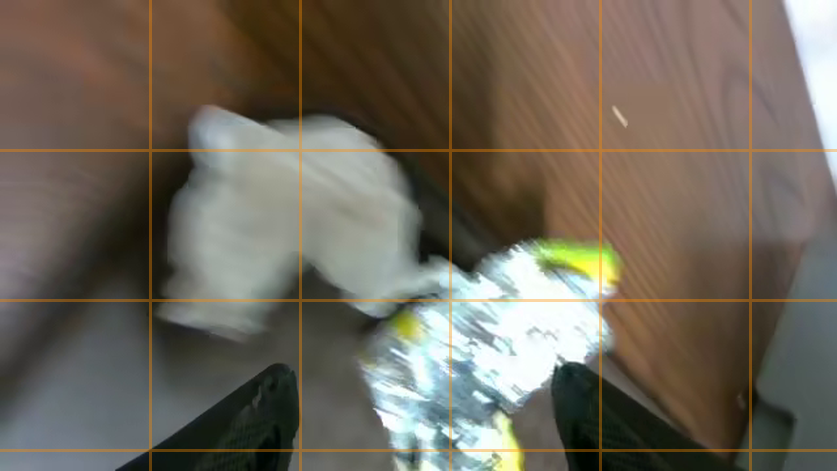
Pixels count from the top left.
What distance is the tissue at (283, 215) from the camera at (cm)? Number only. 10
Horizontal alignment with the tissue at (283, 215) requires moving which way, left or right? left
